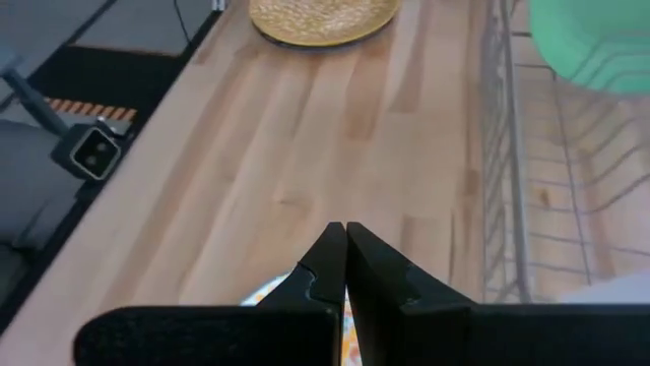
Give the range difference of the point at (272,154) relative to the point at (368,253). Use a full sentence. Answer: The difference in camera distance, the point at (272,154) minus the point at (368,253), is 11.2 inches.
The point at (287,32) nearer to the lens than the point at (362,135)? Answer: Nope
Which lies at a shorter distance from the camera: the point at (183,201) or the point at (66,17)? Use a full sentence. Answer: Of the point at (66,17) and the point at (183,201), the one nearer the lens is the point at (183,201).
Compute the depth of the point at (236,120) in camera coordinates. Use a full sentence. Answer: In this image, the depth of the point at (236,120) is roughly 15.6 inches.
What's the straight distance from the point at (236,120) over to the point at (368,253)? Use a full sentence. Answer: The distance of the point at (236,120) from the point at (368,253) is about 13.7 inches.
